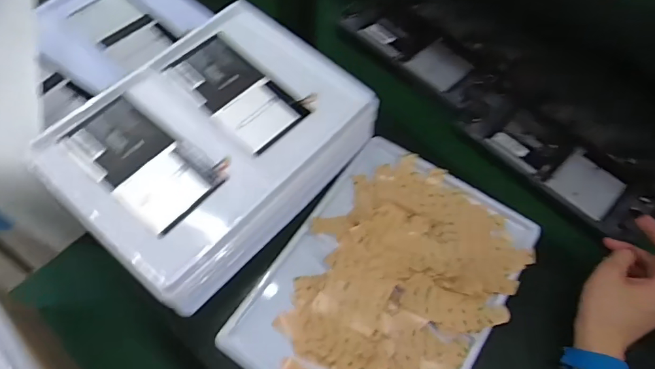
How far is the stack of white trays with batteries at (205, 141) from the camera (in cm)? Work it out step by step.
Endpoints: (101, 244), (304, 41)
Physical span ≈ 34.7 cm
Span in pixels = √((304 − 101)² + (244 − 41)²) = 287 px
Focal length ≈ 450 px
Depth = focal length × physical span / span in pixels = 450 × 34.7 / 287 = 54.4 cm
